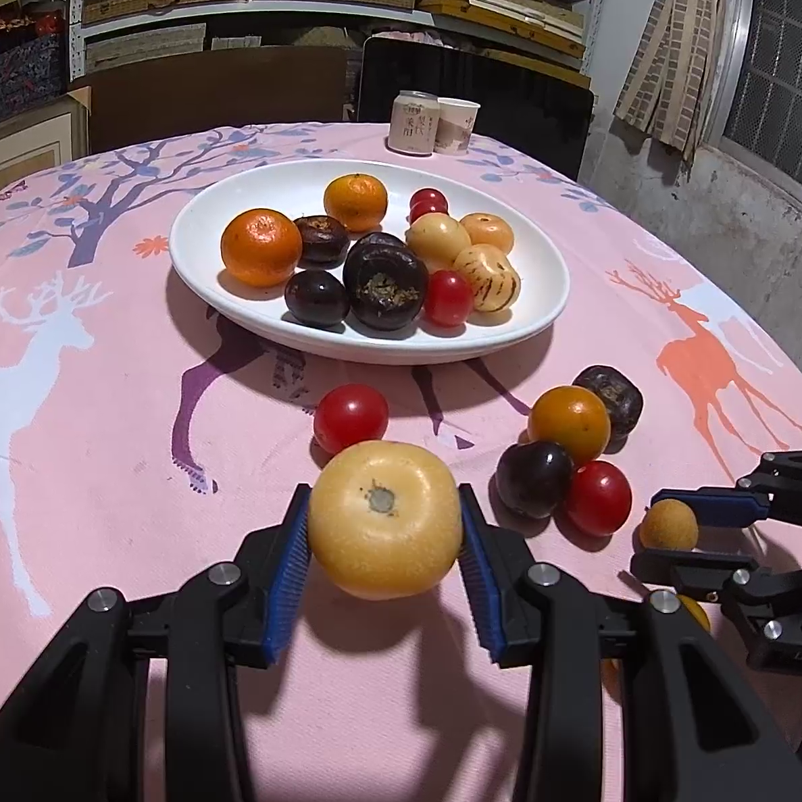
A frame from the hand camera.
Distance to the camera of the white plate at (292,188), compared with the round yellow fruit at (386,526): farther.
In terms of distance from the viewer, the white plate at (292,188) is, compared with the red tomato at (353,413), farther.
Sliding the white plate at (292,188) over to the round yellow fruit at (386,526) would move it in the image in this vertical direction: down.
